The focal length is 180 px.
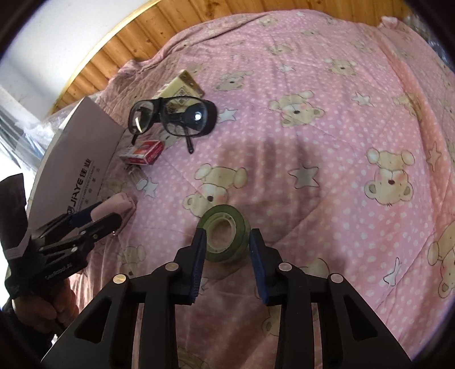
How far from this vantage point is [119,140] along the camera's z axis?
306 mm

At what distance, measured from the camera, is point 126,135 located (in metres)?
0.30

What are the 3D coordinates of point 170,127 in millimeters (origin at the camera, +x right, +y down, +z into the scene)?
(-81, -90, 241)

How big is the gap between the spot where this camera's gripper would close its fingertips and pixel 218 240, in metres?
0.01

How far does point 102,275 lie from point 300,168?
0.28m

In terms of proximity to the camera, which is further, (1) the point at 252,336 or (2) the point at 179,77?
(2) the point at 179,77

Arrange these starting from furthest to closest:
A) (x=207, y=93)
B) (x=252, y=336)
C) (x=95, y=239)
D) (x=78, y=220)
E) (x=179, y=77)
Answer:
1. (x=207, y=93)
2. (x=179, y=77)
3. (x=78, y=220)
4. (x=95, y=239)
5. (x=252, y=336)

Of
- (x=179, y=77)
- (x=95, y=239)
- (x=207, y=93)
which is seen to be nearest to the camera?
(x=95, y=239)

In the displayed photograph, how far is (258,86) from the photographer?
0.21m

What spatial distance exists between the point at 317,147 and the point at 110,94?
641 millimetres

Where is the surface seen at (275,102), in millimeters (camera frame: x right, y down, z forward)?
(60, -100, 183)

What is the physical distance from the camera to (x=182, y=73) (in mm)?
209

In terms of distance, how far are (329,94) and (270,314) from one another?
231 mm

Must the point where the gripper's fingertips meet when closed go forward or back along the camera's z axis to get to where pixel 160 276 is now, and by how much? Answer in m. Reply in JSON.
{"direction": "back", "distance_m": 0.060}

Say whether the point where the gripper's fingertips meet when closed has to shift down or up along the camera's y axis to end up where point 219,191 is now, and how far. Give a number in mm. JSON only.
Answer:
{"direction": "up", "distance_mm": 33}

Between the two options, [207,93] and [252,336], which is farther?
[207,93]

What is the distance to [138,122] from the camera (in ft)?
0.75

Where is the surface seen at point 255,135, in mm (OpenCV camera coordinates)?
(31, -55, 175)

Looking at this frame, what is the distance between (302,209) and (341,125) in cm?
9.8

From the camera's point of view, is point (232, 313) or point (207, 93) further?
point (207, 93)

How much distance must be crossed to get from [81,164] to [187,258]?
28.1cm

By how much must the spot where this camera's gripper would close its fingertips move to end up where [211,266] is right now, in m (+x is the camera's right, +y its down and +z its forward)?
(-0.013, 0.029, 0.007)

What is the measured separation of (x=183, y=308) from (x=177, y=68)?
18.41 inches

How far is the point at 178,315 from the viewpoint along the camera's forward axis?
12.5 centimetres

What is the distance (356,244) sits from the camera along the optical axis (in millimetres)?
97

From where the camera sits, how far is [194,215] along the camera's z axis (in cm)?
16.4

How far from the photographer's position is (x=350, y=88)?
15.2cm
